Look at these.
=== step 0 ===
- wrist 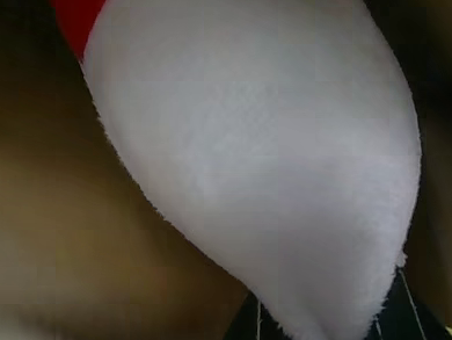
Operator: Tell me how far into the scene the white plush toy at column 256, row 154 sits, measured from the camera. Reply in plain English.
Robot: The depth is 5.9 centimetres.
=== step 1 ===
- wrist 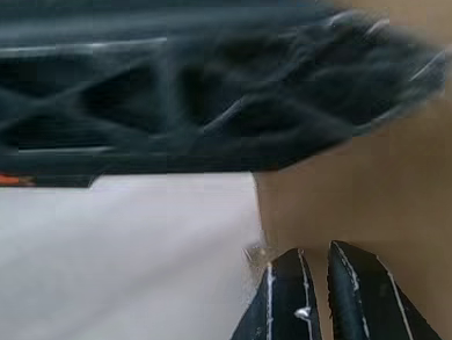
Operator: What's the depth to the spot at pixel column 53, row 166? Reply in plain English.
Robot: That's 7.7 centimetres.
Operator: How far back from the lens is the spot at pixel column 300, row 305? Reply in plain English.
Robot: Somewhere near 6.9 centimetres.
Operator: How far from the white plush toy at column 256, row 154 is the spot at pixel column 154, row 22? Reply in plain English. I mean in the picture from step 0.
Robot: Close to 2.4 centimetres.
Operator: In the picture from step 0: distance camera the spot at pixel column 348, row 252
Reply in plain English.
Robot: 5.9 centimetres.
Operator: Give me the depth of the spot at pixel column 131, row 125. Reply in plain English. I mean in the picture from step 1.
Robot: It's roughly 7.3 centimetres from the lens.
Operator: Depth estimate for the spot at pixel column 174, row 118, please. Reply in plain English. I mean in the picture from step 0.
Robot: Approximately 6.3 centimetres.
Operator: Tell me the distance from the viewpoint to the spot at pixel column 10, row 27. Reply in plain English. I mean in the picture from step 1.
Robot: Depth: 7.2 centimetres.
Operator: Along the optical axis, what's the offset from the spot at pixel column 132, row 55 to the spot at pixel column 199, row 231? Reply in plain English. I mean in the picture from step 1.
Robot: The spot at pixel column 199, row 231 is farther by 12.3 centimetres.
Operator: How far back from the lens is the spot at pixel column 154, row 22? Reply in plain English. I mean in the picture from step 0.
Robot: It's 6.7 centimetres away.
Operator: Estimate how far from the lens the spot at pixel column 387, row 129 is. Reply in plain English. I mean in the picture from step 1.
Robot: 8.4 centimetres from the camera.
